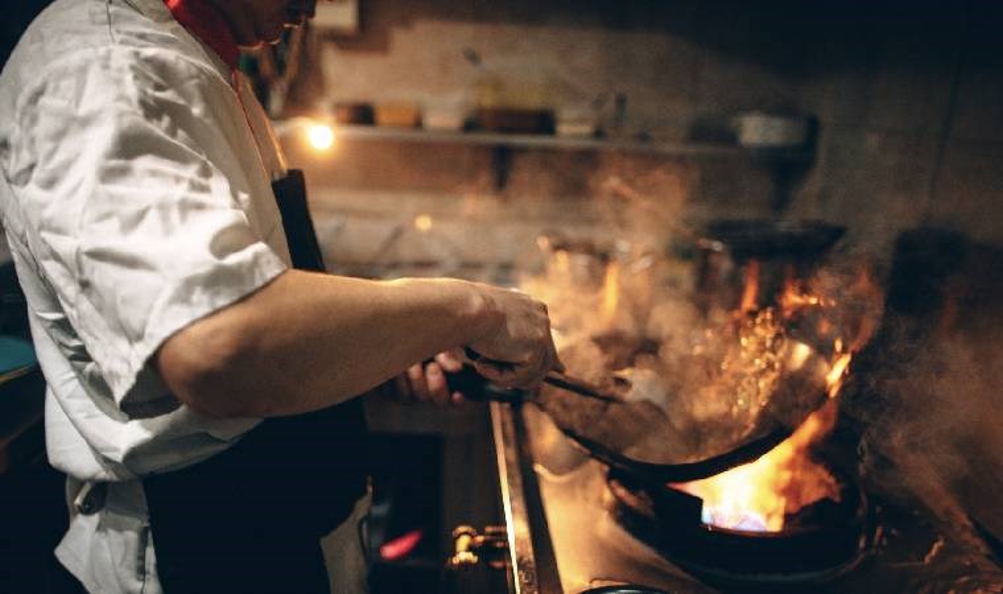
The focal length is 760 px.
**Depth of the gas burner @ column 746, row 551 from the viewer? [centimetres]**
90.1 centimetres

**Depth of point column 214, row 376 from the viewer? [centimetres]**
58.4 centimetres

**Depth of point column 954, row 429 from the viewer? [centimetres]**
94.3 centimetres

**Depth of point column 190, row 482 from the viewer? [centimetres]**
80.5 centimetres

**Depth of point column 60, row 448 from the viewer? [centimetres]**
82.3 centimetres

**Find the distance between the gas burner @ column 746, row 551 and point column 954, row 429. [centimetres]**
30.8 centimetres

